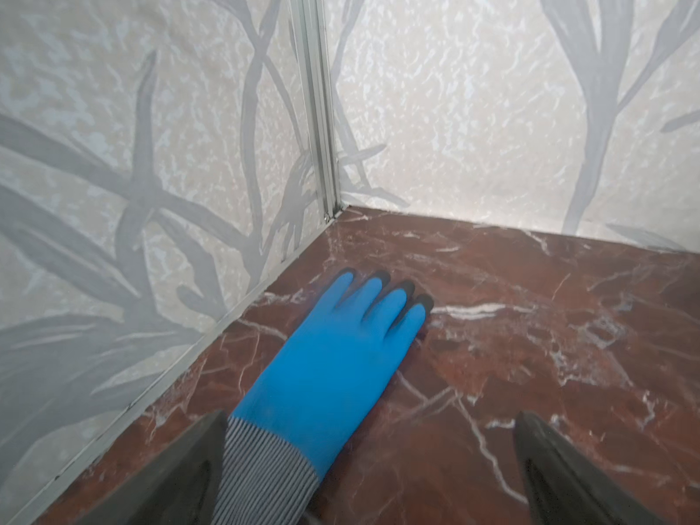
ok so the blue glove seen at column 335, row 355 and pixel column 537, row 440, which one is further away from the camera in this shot The blue glove seen at column 335, row 355 is farther.
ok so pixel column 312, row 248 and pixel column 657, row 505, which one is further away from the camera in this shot Pixel column 312, row 248 is farther.
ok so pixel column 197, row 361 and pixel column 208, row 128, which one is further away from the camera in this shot Pixel column 208, row 128 is farther.
